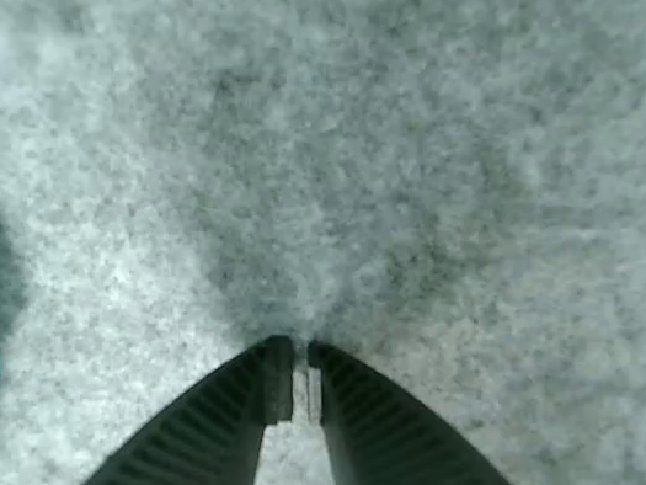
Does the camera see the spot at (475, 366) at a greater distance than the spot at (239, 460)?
yes
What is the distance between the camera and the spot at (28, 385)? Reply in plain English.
That's 150 mm.
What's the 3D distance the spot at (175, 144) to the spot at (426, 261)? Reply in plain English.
Just about 68 mm.
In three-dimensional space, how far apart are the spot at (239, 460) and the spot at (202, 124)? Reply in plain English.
Around 76 mm.
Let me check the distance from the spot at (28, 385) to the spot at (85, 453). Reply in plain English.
About 25 mm apart.
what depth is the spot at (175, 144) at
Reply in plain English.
133 mm or so.
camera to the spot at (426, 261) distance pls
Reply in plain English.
It's roughly 143 mm from the lens.
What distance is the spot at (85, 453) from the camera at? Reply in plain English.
Estimated at 157 mm.
